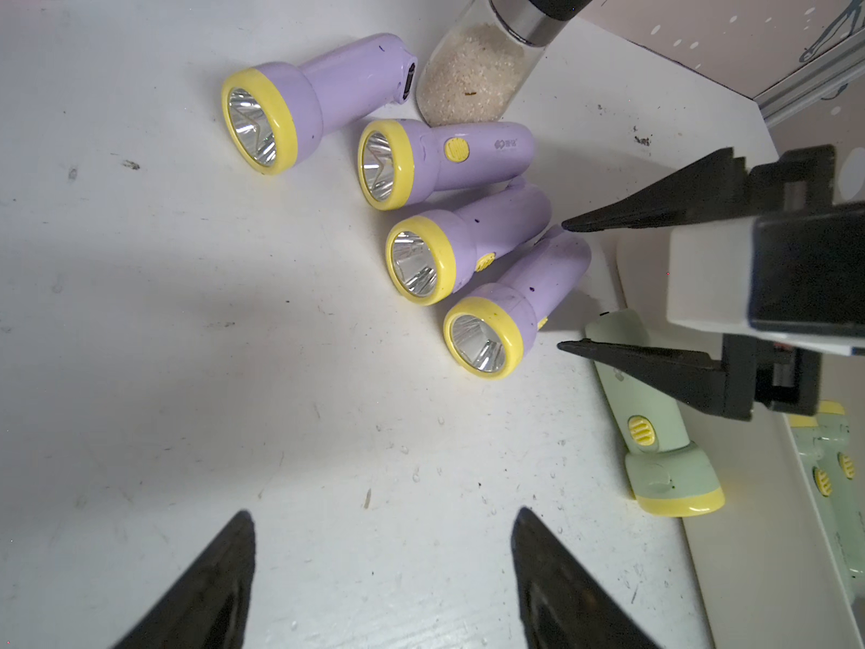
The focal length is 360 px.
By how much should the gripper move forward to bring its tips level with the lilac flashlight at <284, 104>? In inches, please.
5.1
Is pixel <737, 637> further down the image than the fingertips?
yes
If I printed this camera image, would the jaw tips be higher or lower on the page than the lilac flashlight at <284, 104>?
lower
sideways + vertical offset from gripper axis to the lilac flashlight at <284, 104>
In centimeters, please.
4.5 left and 9.4 up
